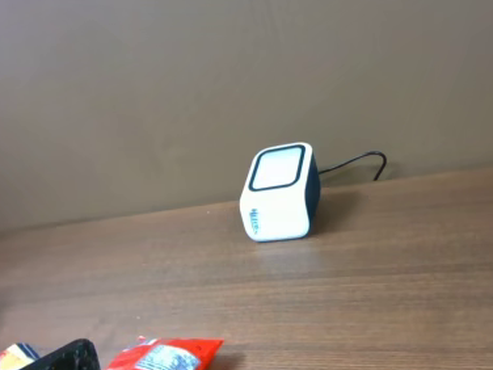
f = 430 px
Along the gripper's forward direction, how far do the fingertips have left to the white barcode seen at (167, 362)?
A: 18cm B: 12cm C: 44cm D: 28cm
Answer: A
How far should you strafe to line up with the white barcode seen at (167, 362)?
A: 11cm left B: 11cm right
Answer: A
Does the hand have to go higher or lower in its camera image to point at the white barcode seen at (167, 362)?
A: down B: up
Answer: A
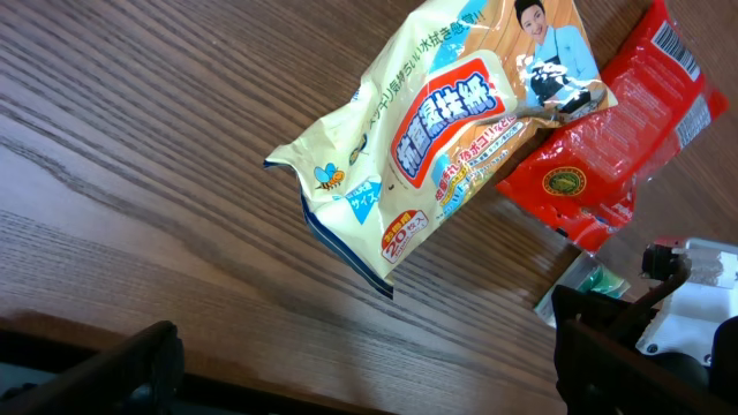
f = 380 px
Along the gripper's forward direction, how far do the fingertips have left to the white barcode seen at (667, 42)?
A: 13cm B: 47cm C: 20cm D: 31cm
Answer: C
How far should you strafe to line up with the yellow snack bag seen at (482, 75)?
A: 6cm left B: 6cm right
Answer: B
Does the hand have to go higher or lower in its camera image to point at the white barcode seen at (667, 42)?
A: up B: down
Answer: A
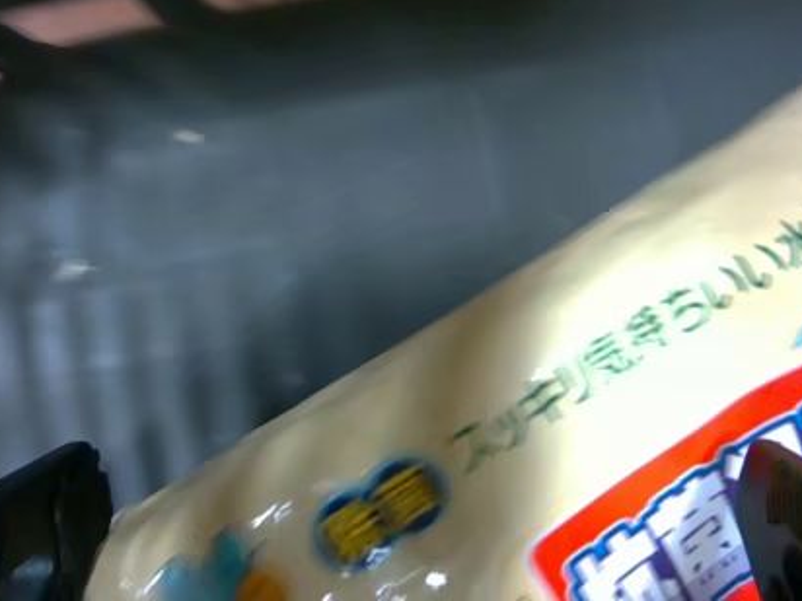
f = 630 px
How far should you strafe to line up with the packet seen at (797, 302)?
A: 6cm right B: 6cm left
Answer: A
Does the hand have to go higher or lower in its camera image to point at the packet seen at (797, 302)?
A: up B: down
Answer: A
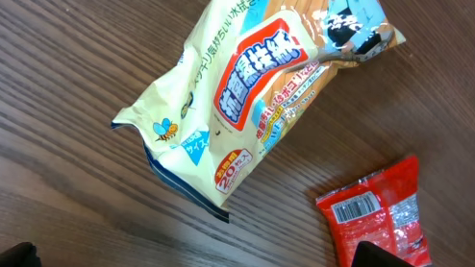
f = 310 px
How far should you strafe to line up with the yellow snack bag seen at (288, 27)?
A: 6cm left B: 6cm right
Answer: B
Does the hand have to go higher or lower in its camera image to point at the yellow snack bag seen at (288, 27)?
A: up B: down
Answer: A
